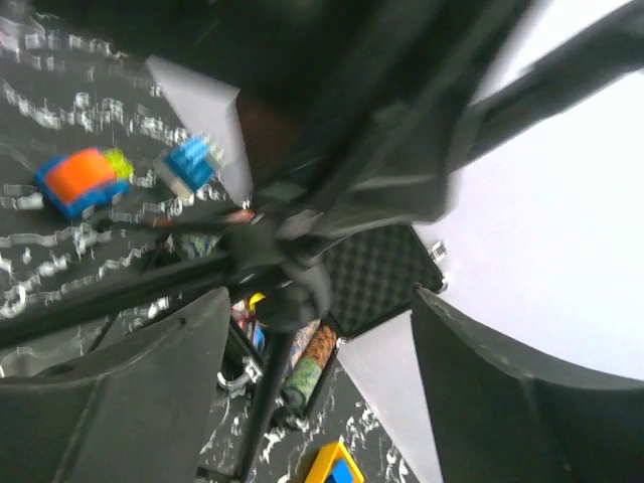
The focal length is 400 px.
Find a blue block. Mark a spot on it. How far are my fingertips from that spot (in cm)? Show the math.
Where the fingertips would meet: at (318, 298), depth ≈ 14.9 cm
Blue block: at (186, 161), depth ≈ 56.8 cm
Forward = object depth - fingertip depth = 56.8 - 14.9 = 41.9 cm
Right of the fingertips ≈ -19.5 cm
Down from the fingertips ≈ -14.1 cm
Total distance = √(forward² + right² + down²) = √(41.9² + (-19.5)² + (-14.1)²) = 48.3 cm
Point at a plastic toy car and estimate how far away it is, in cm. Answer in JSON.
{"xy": [86, 180], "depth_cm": 38.8}
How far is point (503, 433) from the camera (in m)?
0.07
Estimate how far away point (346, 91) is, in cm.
8.8
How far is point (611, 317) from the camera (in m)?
0.59
